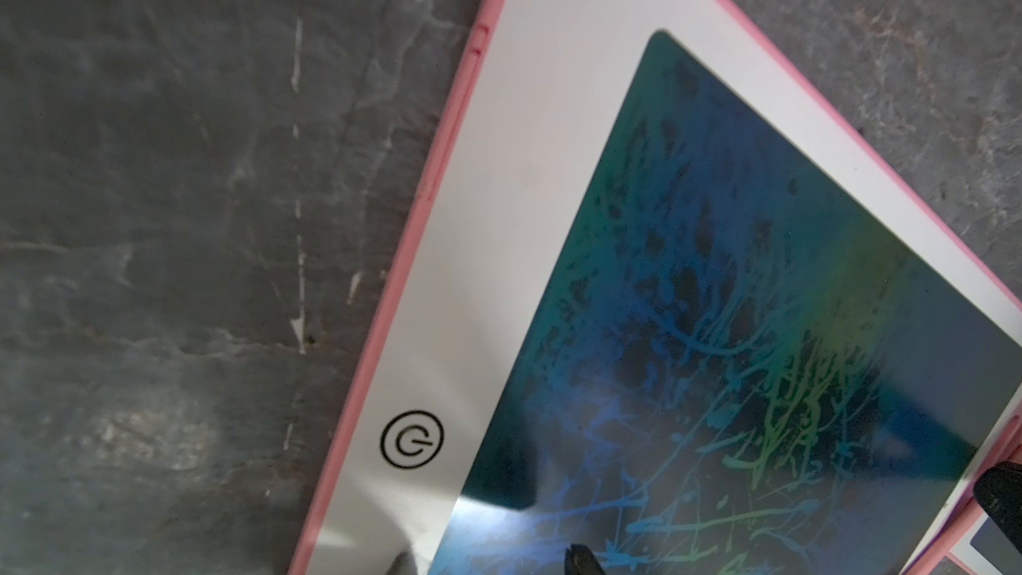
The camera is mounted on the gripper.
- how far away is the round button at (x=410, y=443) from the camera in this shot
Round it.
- Approximately 9 centimeters
